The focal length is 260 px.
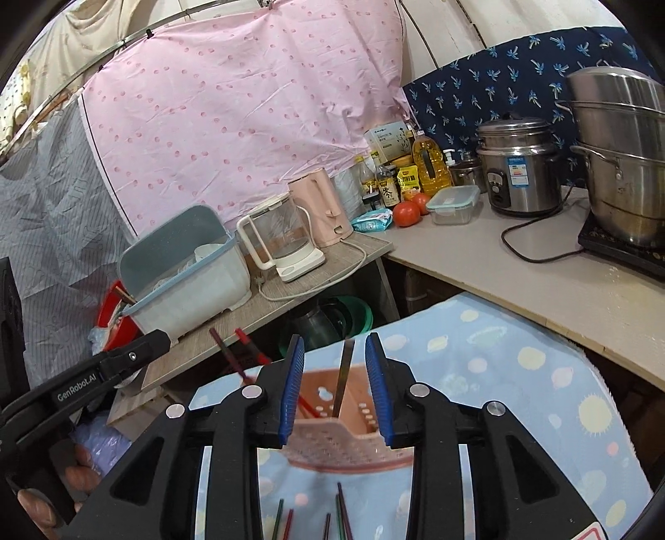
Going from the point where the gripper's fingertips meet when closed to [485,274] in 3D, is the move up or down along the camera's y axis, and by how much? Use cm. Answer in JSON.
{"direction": "up", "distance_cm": 4.6}

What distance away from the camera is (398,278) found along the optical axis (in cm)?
87.6

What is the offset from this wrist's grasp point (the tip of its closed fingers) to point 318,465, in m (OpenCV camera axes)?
(-0.023, 0.205, 0.144)

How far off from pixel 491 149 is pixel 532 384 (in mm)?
568

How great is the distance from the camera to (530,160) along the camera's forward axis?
0.441m

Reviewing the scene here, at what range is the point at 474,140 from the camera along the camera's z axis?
837 mm

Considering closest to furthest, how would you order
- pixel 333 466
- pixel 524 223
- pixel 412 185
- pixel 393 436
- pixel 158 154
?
pixel 393 436 → pixel 333 466 → pixel 524 223 → pixel 158 154 → pixel 412 185

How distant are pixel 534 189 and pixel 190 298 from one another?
0.945m

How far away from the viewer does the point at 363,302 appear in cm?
89.3

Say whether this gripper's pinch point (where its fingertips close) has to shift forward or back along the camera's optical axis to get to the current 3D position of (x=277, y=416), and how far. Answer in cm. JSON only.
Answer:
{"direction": "back", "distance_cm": 5.8}

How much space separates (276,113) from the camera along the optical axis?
789 mm

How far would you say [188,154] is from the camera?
0.709 meters

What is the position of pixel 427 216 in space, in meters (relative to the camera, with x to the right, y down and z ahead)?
(0.310, -0.213, 0.810)

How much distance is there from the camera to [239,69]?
673 mm

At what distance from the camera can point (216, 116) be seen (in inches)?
27.65

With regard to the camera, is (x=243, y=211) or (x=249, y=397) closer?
(x=249, y=397)

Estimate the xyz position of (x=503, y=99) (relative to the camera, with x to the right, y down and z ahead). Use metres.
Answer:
(0.575, -0.611, 0.570)

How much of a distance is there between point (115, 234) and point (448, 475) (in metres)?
1.063

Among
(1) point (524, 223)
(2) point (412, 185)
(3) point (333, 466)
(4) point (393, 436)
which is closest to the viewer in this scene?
(4) point (393, 436)

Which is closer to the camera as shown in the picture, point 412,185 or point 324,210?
point 324,210

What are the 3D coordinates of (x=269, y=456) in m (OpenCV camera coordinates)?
(-0.102, 0.274, 0.322)

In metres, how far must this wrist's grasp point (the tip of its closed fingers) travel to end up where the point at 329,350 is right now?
0.386

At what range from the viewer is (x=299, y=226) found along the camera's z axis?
32.28 inches

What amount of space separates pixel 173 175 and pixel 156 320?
0.497 m

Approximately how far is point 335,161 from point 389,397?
102.5cm

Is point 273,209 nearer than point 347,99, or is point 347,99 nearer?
point 273,209

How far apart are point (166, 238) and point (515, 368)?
94.1cm
